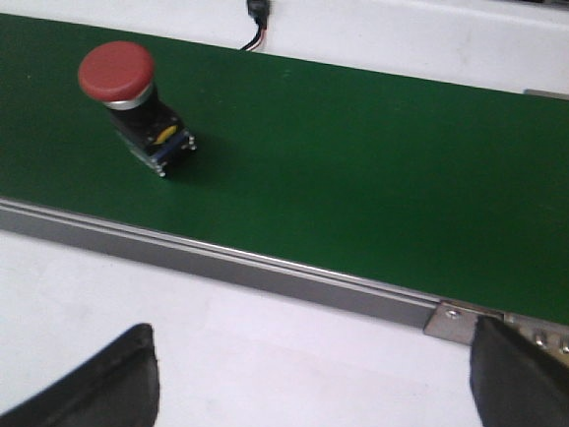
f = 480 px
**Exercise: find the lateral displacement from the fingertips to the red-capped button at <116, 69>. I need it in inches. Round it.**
Left 4 inches

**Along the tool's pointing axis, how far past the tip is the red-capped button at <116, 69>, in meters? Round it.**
Approximately 0.14 meters

